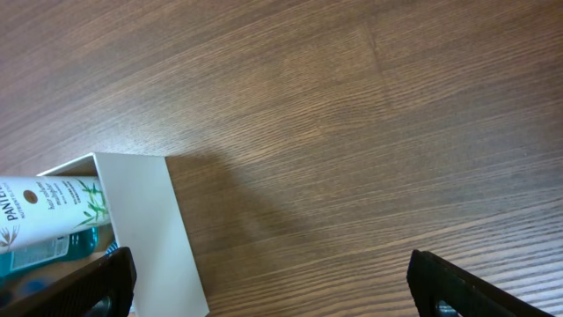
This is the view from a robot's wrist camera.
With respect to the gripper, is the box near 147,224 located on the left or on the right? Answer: Left.
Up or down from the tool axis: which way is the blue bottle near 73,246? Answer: Down.
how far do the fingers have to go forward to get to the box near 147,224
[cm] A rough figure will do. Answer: 15 centimeters.
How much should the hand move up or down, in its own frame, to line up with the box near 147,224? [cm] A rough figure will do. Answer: 10 centimeters down.
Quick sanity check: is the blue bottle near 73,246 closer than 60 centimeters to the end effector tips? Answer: Yep.
